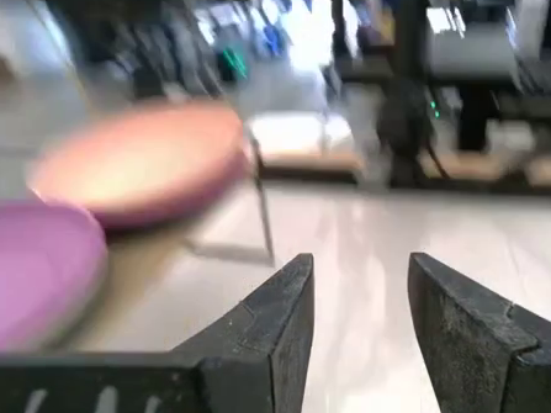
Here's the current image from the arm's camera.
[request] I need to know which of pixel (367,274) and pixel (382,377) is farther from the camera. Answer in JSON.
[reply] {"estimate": "pixel (367,274)"}
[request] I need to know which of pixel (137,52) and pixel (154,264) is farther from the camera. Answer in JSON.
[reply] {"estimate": "pixel (137,52)"}
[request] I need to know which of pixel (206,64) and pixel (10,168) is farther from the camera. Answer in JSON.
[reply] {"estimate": "pixel (206,64)"}
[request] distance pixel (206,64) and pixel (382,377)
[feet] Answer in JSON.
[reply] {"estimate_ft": 13.5}
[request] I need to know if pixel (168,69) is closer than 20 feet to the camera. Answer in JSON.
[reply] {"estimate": true}
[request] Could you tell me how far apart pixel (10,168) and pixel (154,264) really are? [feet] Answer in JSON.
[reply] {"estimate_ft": 10.7}
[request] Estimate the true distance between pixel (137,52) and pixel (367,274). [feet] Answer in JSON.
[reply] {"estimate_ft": 12.6}
